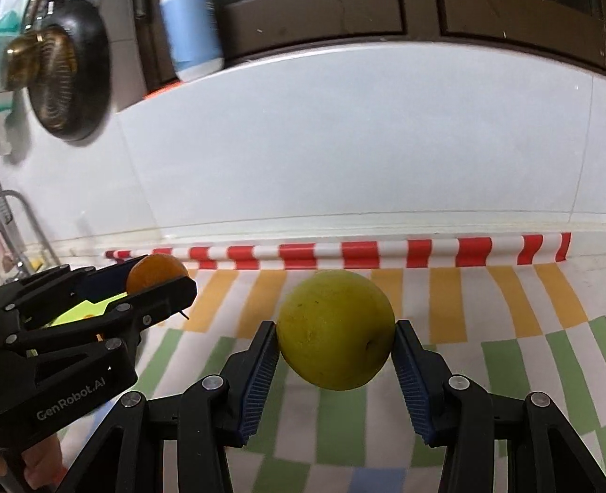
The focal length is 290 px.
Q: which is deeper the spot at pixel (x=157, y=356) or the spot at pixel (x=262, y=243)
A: The spot at pixel (x=262, y=243)
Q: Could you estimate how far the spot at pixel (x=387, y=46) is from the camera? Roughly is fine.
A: 216 millimetres
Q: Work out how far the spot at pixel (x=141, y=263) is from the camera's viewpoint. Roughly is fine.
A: 150 millimetres
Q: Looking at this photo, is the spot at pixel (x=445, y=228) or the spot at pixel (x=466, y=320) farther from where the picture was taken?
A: The spot at pixel (x=445, y=228)
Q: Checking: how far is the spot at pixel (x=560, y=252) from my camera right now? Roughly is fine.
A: 261 millimetres
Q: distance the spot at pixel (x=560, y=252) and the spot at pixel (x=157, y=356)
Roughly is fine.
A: 507 millimetres
